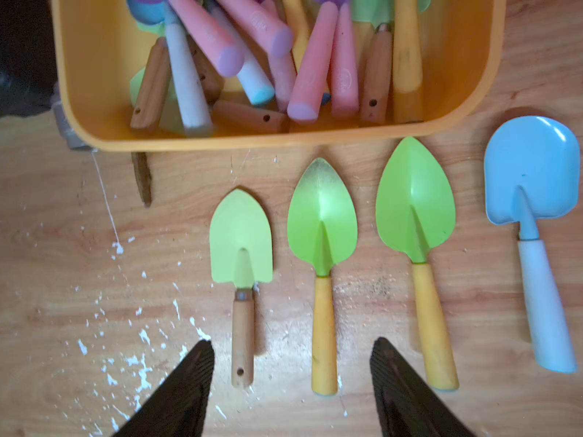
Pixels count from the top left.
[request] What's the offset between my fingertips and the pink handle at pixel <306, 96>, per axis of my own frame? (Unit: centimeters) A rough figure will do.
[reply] Shift 1 centimetre right, 8 centimetres up and 15 centimetres forward.
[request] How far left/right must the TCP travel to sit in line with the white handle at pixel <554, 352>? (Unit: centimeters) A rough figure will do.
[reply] Looks like 22 centimetres right.
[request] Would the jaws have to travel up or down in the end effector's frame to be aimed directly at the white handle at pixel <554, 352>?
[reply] In the gripper's frame, the vertical direction toward the white handle at pixel <554, 352> is down.
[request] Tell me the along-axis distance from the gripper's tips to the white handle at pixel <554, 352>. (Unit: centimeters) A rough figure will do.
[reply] 7 centimetres in the pointing direction.
